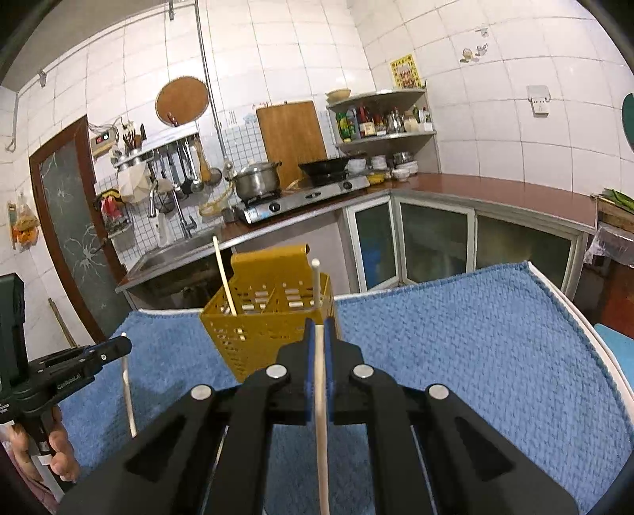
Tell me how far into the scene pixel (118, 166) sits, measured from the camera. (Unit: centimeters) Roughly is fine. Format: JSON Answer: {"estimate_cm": 103}
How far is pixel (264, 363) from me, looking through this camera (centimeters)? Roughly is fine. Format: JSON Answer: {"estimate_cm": 28}
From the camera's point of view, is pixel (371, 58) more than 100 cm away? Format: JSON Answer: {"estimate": true}
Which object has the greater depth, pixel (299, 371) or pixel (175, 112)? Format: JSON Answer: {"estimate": "pixel (175, 112)"}
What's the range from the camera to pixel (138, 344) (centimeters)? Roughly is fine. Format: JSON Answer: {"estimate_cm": 43}
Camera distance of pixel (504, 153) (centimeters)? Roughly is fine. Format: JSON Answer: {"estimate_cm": 102}
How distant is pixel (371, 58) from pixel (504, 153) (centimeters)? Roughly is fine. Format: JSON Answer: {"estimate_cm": 139}
